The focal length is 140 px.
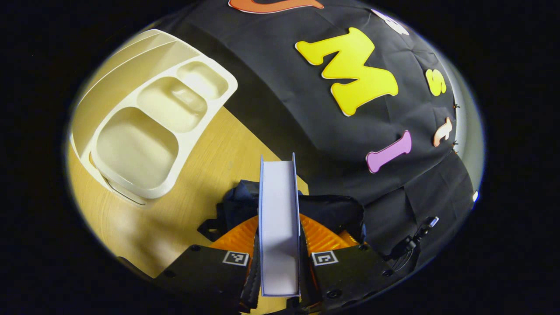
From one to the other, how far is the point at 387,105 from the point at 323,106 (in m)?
0.27

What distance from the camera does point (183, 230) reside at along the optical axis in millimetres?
176

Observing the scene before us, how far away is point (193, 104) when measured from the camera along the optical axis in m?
0.15

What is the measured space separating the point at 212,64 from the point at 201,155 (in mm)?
231

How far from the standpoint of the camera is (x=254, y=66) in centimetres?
32.7

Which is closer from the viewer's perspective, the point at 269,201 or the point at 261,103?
the point at 269,201

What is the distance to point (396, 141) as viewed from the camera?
1.474ft

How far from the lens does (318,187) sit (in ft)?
2.27

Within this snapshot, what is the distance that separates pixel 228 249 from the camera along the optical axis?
0.241 ft

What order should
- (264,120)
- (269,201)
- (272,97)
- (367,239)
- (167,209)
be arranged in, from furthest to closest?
(367,239) > (264,120) > (272,97) > (167,209) > (269,201)

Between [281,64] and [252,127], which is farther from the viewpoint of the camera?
[252,127]

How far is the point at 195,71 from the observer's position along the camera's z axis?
143 mm

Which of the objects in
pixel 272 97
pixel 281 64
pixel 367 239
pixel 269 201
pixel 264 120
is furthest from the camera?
pixel 367 239

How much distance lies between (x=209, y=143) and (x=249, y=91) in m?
0.23

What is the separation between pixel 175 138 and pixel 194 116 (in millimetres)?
54

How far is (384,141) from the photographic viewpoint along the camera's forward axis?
468mm

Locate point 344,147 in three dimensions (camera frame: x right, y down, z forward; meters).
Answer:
(0.264, -0.056, 0.516)

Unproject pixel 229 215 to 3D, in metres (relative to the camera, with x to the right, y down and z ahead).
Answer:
(-0.100, 0.129, 0.245)

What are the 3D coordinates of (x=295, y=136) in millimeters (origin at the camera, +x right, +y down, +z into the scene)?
(59, -99, 510)

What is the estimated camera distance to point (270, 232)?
105mm

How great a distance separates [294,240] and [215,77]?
26.5 centimetres

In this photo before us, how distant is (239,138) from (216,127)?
0.320ft
